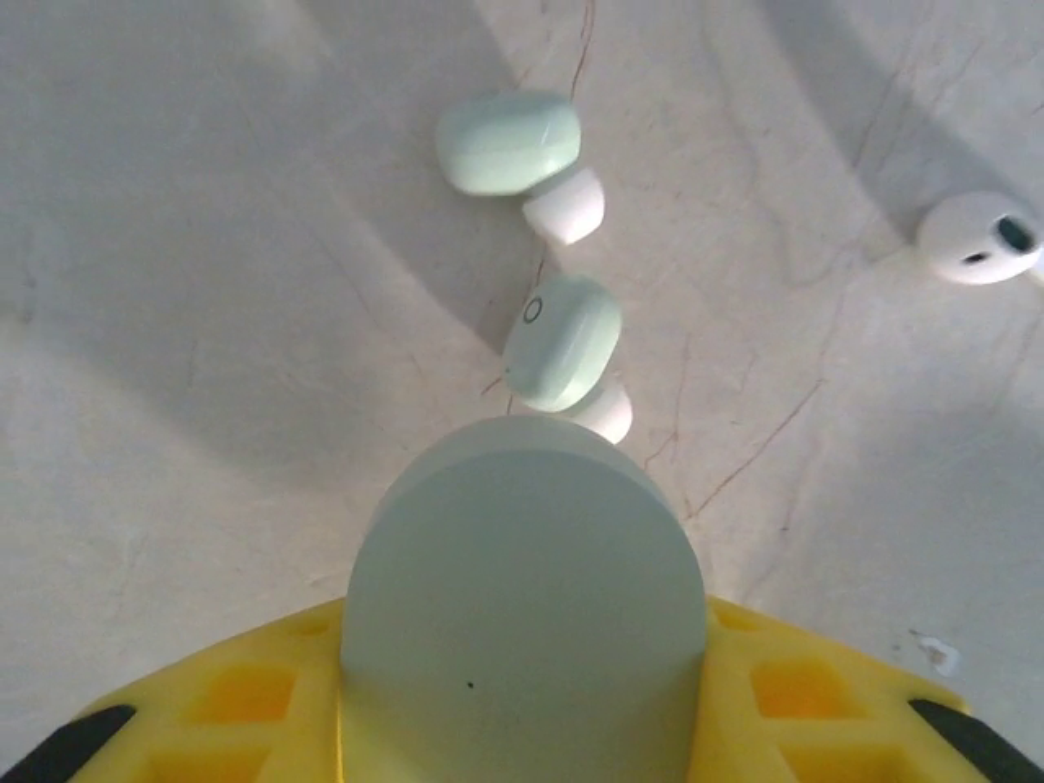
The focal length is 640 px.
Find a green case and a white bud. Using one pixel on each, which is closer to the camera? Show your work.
Green case: at (522, 596), depth ≈ 6.6 cm
White bud: at (976, 237), depth ≈ 9.5 cm
Compare the depths: 6.6 < 9.5
Closer: green case
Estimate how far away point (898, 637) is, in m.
0.11
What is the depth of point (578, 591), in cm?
6.7
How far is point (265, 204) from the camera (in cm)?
10.3
